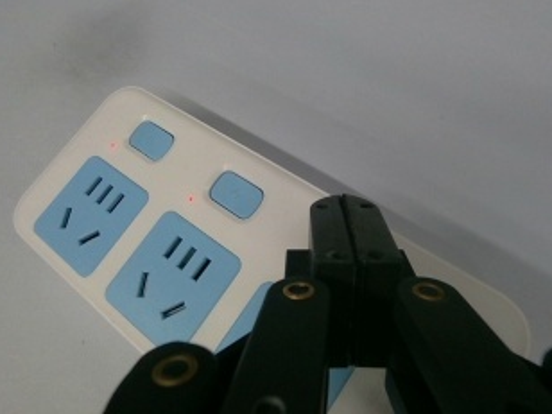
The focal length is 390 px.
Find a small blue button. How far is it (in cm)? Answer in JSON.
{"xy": [151, 140], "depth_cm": 13.9}
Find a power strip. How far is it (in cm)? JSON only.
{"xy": [162, 215], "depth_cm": 12.7}
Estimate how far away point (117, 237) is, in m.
0.128
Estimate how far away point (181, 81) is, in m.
0.184
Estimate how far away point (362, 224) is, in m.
0.087
